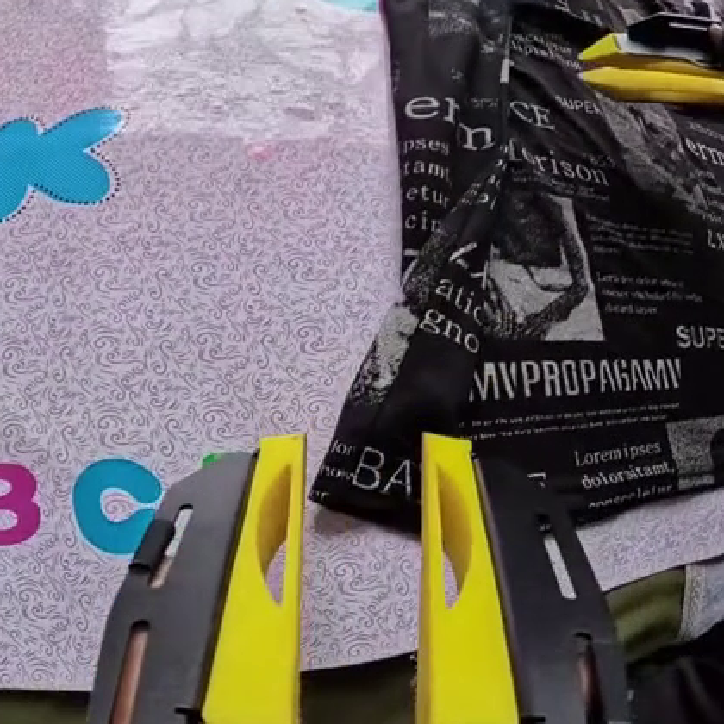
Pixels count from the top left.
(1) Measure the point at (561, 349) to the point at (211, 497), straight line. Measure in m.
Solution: 0.20
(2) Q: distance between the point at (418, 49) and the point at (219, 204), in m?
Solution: 0.17
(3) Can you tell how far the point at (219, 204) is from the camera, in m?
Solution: 0.22
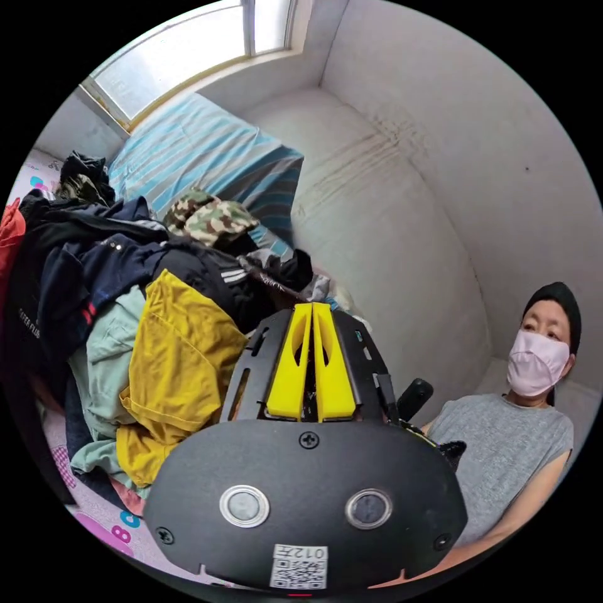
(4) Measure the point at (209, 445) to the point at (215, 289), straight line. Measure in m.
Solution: 0.29
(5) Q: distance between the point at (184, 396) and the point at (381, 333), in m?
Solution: 1.43
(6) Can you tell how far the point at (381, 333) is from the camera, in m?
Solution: 1.37
